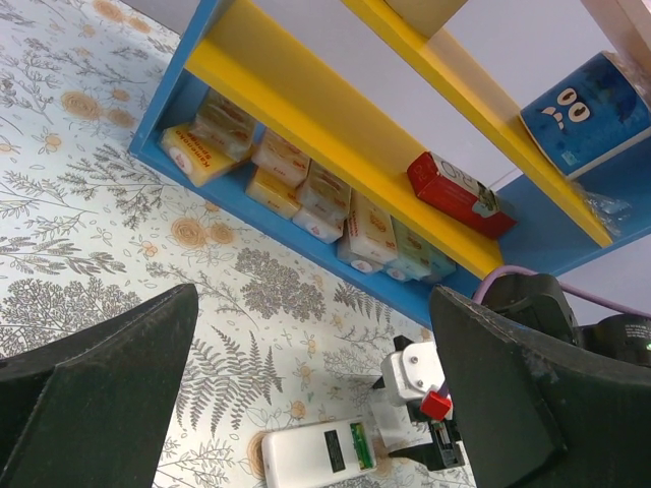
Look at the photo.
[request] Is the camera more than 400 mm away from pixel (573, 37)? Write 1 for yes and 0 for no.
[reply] 1
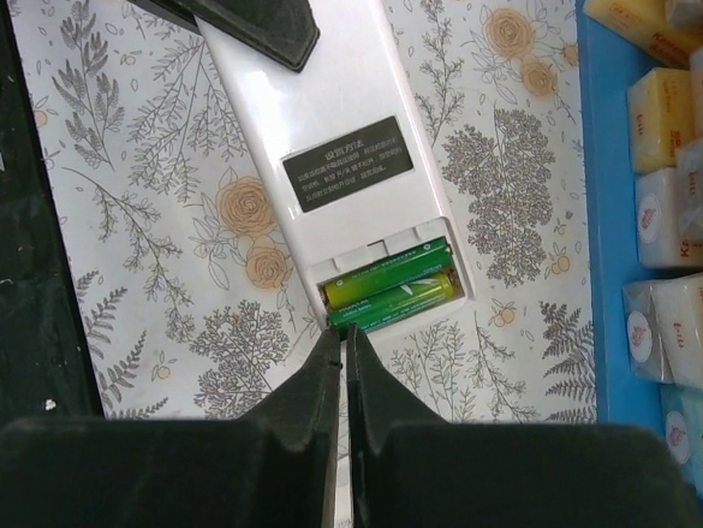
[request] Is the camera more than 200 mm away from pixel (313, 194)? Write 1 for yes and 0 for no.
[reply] 0
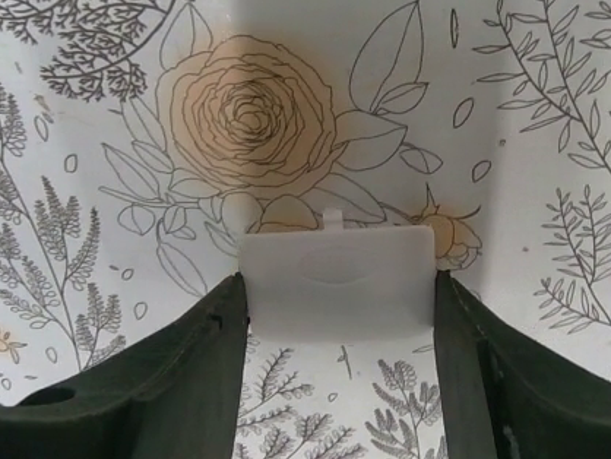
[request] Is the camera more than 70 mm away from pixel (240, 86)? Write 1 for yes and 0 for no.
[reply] 1
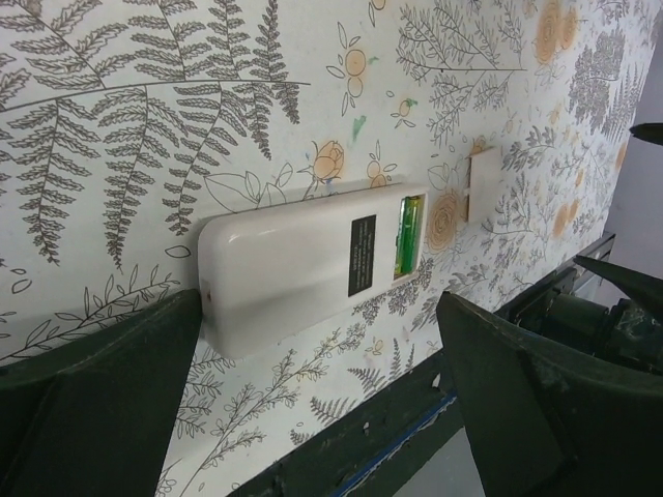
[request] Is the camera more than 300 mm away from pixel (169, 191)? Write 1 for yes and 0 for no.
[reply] 0
